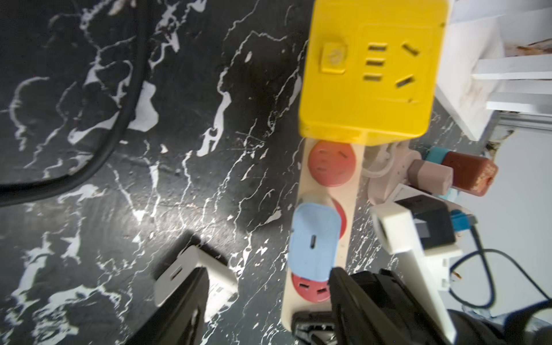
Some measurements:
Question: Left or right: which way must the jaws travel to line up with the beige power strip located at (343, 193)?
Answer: Right.

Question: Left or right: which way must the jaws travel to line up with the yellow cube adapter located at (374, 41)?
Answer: Right.

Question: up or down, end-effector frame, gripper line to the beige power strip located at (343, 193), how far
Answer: 0.5 inches up.

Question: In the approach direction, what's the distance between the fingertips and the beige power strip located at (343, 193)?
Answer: 2.1 inches.

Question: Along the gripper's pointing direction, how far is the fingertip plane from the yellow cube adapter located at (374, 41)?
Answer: 1.5 inches.

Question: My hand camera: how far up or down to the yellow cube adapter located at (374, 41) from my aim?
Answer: 3.8 inches up.

